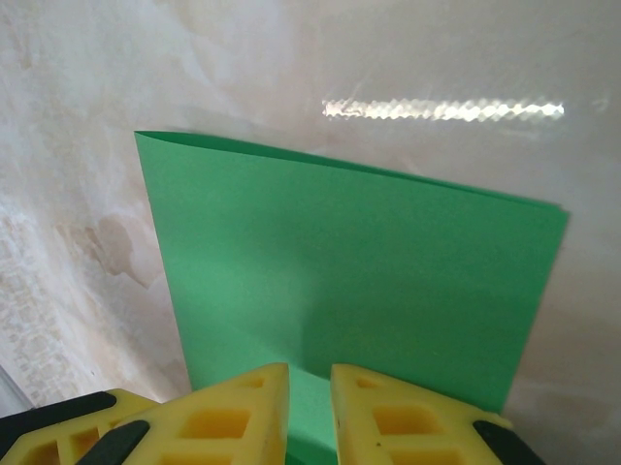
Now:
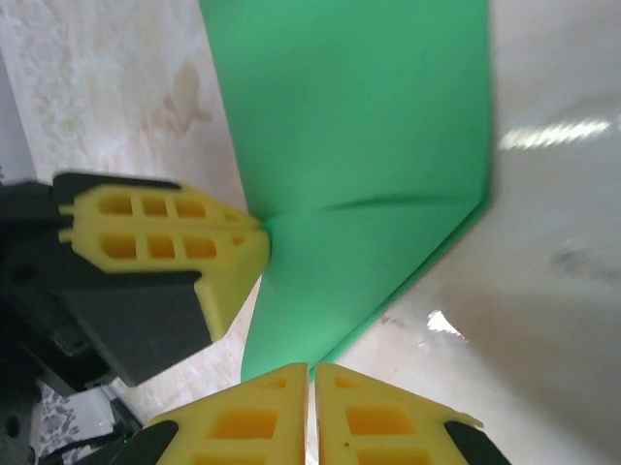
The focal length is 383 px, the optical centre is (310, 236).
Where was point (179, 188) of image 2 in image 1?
[117, 396]
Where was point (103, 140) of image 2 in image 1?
[2, 200]
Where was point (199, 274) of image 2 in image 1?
out of view
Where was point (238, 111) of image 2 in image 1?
[179, 308]
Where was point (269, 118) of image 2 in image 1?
[215, 339]
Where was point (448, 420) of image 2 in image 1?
on the gripper
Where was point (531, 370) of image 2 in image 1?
out of view
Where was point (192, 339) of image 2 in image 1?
moved
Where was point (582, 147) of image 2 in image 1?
out of view
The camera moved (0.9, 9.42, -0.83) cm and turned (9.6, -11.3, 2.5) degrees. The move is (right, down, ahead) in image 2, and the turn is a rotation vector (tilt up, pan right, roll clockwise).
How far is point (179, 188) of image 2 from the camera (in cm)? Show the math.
Same point in image 1: (117, 396)
Lens distortion: small
Corrected for the turn = (117, 396) rotated by (-9.6, 11.3, -2.5) degrees = (200, 469)
Shift in y = 469 - 188 = 281 px
Pixels from centre = 469 - 236 = 233 px
Depth = (focal length * move down - pixels from centre * move ahead) / shift = (383 * 9.42 - 233 * (-0.83)) / 281 = (3607.86 - (-193.39)) / 281 = 3801.25 / 281 = 13.5 cm
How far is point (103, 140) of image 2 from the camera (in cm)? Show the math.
Same point in image 1: (2, 200)
Lens distortion: small
Corrected for the turn = (2, 200) rotated by (-9.6, 11.3, -2.5) degrees = (111, 275)
Shift in y = 275 - 140 = 135 px
Pixels from centre = 275 - 236 = 39 px
Depth = (focal length * move down - pixels from centre * move ahead) / shift = (383 * 9.42 - 39 * (-0.83)) / 135 = (3607.86 - (-32.37)) / 135 = 3640.23 / 135 = 27.0 cm
